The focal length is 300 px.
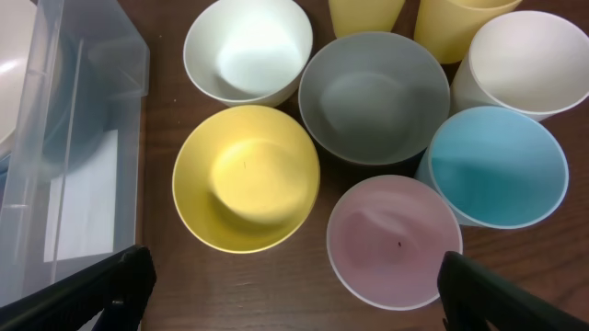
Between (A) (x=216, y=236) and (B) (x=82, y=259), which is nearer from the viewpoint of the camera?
(A) (x=216, y=236)

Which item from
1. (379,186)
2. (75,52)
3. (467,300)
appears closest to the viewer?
(467,300)

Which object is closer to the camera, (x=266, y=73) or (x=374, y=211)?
(x=374, y=211)

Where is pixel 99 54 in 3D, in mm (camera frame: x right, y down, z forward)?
(-162, -92, 249)

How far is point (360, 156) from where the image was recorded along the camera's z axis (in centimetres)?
27.0

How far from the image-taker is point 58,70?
19.0cm

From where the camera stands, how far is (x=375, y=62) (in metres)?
0.279

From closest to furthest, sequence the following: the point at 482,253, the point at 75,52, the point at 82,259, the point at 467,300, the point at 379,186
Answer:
the point at 467,300 → the point at 379,186 → the point at 75,52 → the point at 482,253 → the point at 82,259

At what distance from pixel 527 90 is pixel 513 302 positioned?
24.1cm

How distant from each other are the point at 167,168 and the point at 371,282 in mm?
214

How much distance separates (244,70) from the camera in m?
0.312

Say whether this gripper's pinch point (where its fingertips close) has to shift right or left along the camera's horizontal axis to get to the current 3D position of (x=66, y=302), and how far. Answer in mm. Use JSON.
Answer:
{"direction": "left", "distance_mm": 47}

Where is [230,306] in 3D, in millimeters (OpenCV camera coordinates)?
(-52, 121, 252)

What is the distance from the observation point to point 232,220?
26.8cm

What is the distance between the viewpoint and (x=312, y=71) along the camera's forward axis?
25.7 cm

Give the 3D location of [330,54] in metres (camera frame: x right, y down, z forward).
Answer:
(0.034, -0.096, 0.262)

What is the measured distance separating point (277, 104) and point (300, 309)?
182 mm

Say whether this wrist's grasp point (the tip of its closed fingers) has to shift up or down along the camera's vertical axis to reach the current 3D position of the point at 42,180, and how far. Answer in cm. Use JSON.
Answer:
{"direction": "up", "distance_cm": 2.5}

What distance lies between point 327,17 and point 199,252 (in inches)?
10.65

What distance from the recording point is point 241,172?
0.280 meters

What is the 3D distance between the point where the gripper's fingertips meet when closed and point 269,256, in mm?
171

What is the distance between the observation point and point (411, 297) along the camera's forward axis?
0.563 ft

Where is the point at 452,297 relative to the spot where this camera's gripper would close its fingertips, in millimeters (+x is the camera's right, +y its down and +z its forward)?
(48, 5, -7)

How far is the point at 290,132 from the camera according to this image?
255mm

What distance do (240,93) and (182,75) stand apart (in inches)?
2.88

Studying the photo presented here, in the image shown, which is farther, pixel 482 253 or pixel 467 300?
pixel 482 253

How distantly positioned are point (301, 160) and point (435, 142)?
0.376ft
